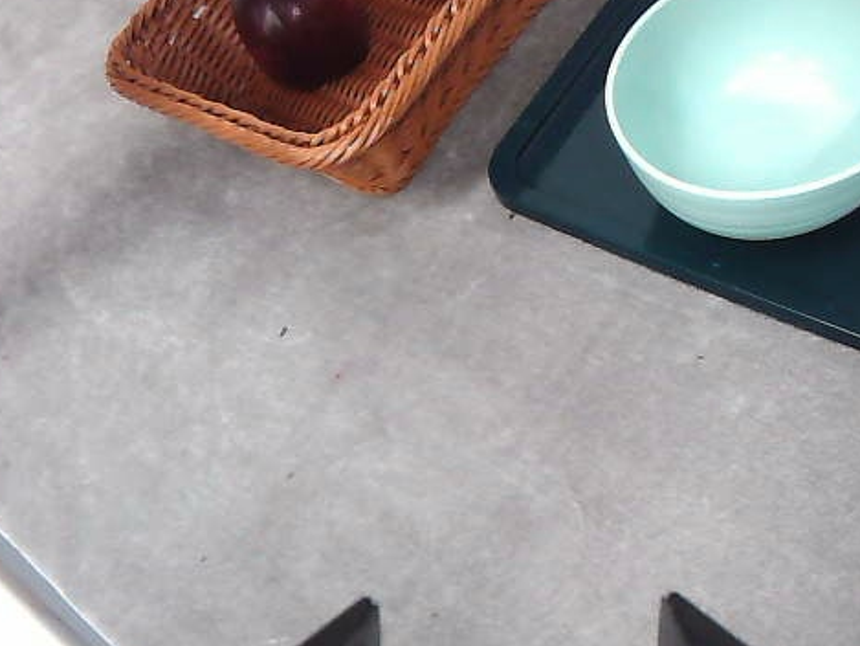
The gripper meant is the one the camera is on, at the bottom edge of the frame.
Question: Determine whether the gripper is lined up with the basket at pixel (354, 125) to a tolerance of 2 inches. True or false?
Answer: False.

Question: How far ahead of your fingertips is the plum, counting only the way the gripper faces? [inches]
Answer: About 13.9 inches.

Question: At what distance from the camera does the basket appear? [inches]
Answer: About 13.7 inches.

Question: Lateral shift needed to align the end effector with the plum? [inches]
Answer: 4.2 inches left.

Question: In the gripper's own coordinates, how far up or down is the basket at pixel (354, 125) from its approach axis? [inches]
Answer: 2.5 inches up.

